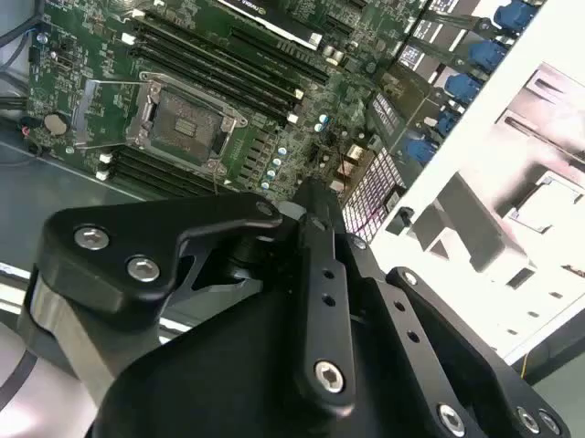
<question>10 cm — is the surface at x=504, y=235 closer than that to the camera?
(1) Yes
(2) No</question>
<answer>2</answer>
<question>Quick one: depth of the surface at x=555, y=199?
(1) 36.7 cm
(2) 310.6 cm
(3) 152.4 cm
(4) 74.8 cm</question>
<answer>1</answer>
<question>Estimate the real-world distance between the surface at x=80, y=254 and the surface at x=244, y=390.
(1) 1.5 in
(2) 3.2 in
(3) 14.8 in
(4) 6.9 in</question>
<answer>1</answer>
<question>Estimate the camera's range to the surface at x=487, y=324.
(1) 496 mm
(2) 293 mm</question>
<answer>1</answer>
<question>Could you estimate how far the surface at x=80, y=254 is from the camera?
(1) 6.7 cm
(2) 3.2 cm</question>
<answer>1</answer>
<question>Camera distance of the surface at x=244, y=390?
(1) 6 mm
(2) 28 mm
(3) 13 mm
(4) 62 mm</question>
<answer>4</answer>
